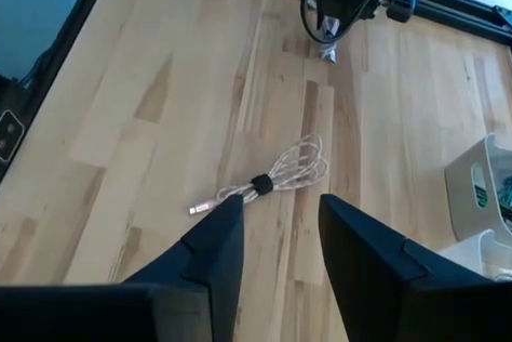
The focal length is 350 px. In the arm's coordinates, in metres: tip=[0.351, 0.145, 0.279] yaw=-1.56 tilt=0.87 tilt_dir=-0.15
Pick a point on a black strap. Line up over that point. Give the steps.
Black strap: at (261, 181)
Going straight down, the gripper lands at: (210, 297)
Error right in the image ≈ 0.051 m
Error up in the image ≈ 0.126 m
Image right, in the arm's axes = (cos(yaw), sin(yaw)) = (cos(-1.56), sin(-1.56)) = (0.011, -1.000)
Image up, in the arm's axes = (-sin(yaw), cos(yaw)) = (1.000, 0.011)
Move = error right * image right + error up * image up = 0.051 * (0.011, -1.000) + 0.126 * (1.000, 0.011) = (0.127, -0.050) m
Goal = tip + move = (0.351, 0.145) + (0.127, -0.050) = (0.478, 0.095) m
Length of the move = sqrt(0.127^2 + (-0.050)^2) = 0.136 m
Lined up before the move (within 0.02 m)? 0.136 >= 0.02, so no
